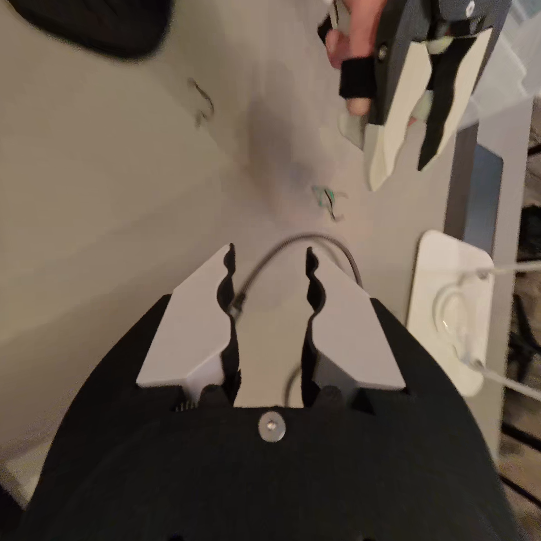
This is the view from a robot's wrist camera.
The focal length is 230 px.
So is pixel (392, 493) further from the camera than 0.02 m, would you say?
Yes.

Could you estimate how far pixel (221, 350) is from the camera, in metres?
0.070 m.

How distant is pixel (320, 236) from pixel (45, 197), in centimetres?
26.9 cm.

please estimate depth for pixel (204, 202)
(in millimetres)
239 mm.

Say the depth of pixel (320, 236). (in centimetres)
27.5 cm.

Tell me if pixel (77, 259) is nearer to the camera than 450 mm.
Yes.

